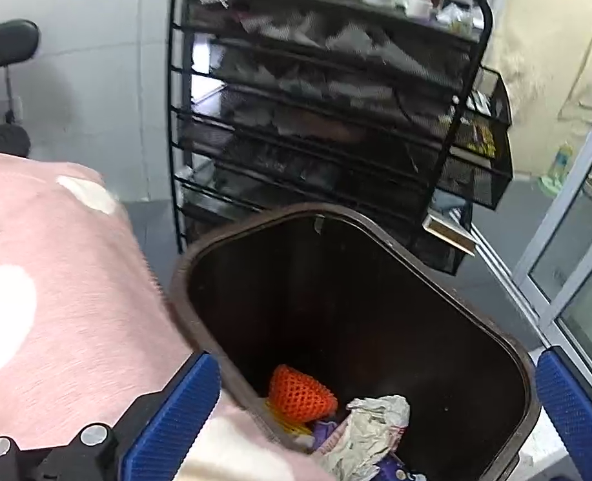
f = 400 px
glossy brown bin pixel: <512, 356>
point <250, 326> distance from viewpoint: 448 millimeters
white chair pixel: white chair not found
